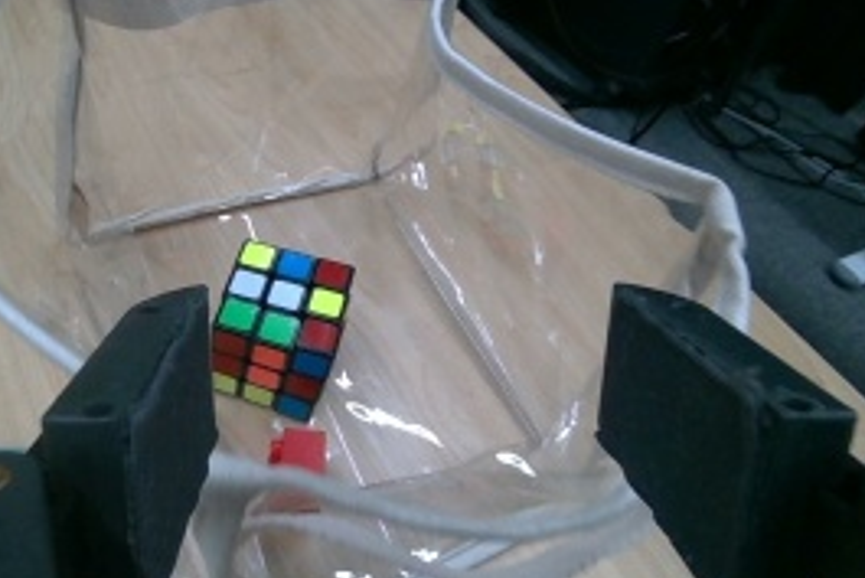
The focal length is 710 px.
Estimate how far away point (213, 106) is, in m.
0.48
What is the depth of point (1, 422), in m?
0.32
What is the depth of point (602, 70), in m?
1.73
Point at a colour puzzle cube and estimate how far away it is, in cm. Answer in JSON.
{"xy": [285, 305], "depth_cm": 32.1}
